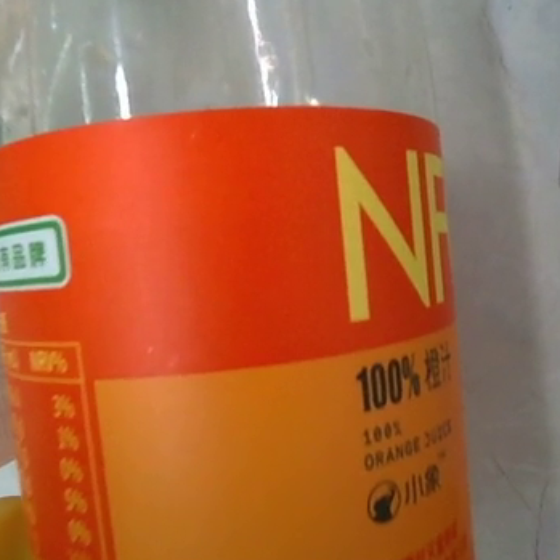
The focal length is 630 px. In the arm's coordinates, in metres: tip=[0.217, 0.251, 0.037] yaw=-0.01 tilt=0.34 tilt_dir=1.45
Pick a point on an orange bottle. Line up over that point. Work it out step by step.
Orange bottle: at (255, 434)
Going straight down, the gripper lands at: (305, 528)
Offset right in the image ≈ -0.005 m
Offset up in the image ≈ 0.026 m
Image right, in the arm's axes = (cos(yaw), sin(yaw)) = (cos(-0.01), sin(-0.01)) = (1.000, -0.010)
Image up, in the arm's axes = (-sin(yaw), cos(yaw)) = (0.010, 1.000)
Move = offset right · image right + offset up · image up = -0.005 · (1.000, -0.010) + 0.026 · (0.010, 1.000) = (-0.005, 0.026) m
Goal = tip + move = (0.217, 0.251) + (-0.005, 0.026) = (0.212, 0.277) m
Length of the move = √((-0.005)² + 0.026²) = 0.026 m
Lined up to begin with (within 0.02 m)? 0.026 ≥ 0.02, so no
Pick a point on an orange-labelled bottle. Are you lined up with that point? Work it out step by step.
Orange-labelled bottle: at (255, 387)
Going straight down, the gripper lands at: (305, 528)
Offset right in the image ≈ -0.005 m
Offset up in the image ≈ 0.030 m
Image right, in the arm's axes = (cos(yaw), sin(yaw)) = (cos(-0.01), sin(-0.01)) = (1.000, -0.010)
Image up, in the arm's axes = (-sin(yaw), cos(yaw)) = (0.010, 1.000)
Move = offset right · image right + offset up · image up = -0.005 · (1.000, -0.010) + 0.030 · (0.010, 1.000) = (-0.005, 0.030) m
Goal = tip + move = (0.217, 0.251) + (-0.005, 0.030) = (0.212, 0.281) m
Length of the move = √((-0.005)² + 0.030²) = 0.030 m
Lined up (within 0.02 m)? 0.030 ≥ 0.02, so no
